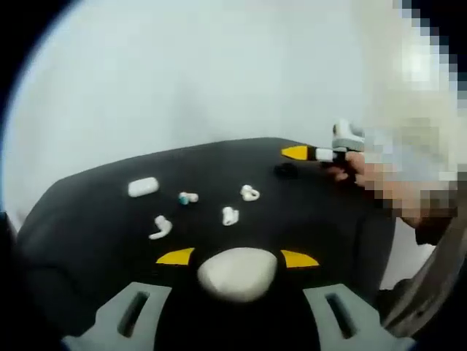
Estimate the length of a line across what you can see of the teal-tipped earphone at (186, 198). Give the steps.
Actual size ≈ 3.0 cm
Edges: (178, 198), (198, 198)
Apparent size = 198 - 178 = 20 px
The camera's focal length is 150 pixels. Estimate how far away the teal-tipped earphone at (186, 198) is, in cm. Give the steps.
Distance from the camera = focal length * actual size / apparent size = 150 * 3.0 / 20 = 22.5 cm
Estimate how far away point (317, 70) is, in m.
0.533
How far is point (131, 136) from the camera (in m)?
0.460
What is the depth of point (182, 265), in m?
0.078
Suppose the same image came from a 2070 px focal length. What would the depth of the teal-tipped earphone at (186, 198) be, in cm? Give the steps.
Distance from the camera = focal length * actual size / apparent size = 2070 * 3.0 / 20 = 310.5 cm
